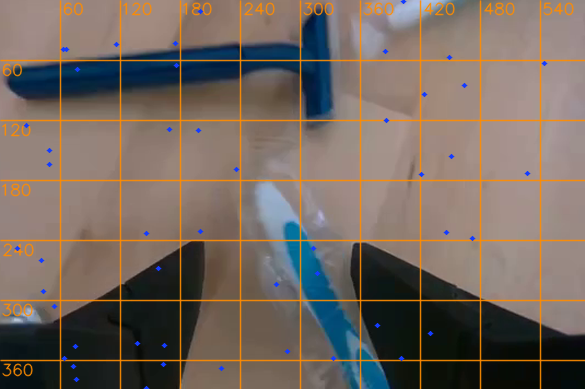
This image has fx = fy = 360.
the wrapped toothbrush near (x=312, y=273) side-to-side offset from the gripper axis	8 mm right
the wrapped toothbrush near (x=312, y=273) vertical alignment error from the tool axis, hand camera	7 mm down
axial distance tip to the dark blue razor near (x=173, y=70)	28 mm
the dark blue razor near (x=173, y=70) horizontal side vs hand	left
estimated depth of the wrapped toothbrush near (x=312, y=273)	111 mm
